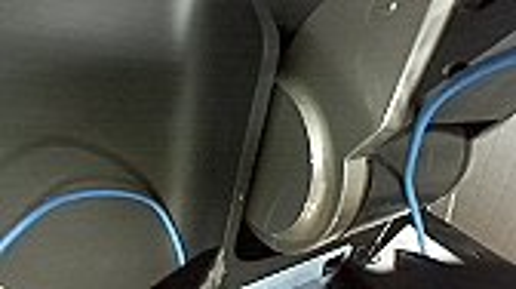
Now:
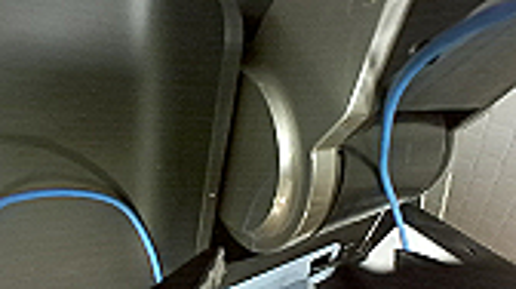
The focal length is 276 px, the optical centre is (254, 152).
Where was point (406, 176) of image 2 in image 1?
[426, 182]
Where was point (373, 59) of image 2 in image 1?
[409, 78]
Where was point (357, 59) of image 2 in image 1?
[394, 76]
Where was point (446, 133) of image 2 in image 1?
[465, 143]
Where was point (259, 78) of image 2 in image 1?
[292, 89]
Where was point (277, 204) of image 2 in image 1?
[308, 209]
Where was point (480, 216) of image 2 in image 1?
[487, 221]
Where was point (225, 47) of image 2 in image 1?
[262, 60]
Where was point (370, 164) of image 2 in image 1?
[394, 172]
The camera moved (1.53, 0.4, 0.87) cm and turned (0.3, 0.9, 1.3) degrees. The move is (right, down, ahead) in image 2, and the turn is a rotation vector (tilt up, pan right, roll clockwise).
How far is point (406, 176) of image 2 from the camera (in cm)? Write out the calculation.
Same point in image 1: (426, 182)
Lens distortion: small
With the camera's turn undone = (426, 182) rotated by (-0.3, -0.9, -1.3) degrees = (421, 179)
Parallax in x = 421 - 406 = 15 px
Pixels from centre = 421 - 254 = 167 px
Depth = (focal length · move right - pixels from centre · move ahead) / parallax = (276 · 1.53 - 167 · 0.87) / 15 = (422.28 - 145.29) / 15 = 276.99 / 15 = 18.5 cm
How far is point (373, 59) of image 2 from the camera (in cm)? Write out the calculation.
Same point in image 1: (409, 78)
Lens distortion: small
With the camera's turn undone = (409, 78) rotated by (-0.3, -0.9, -1.3) degrees = (401, 77)
Parallax in x = 401 - 373 = 28 px
Pixels from centre = 401 - 254 = 147 px
Depth = (focal length · move right - pixels from centre · move ahead) / parallax = (276 · 1.53 - 147 · 0.87) / 28 = (422.28 - 127.89) / 28 = 294.39 / 28 = 10.5 cm
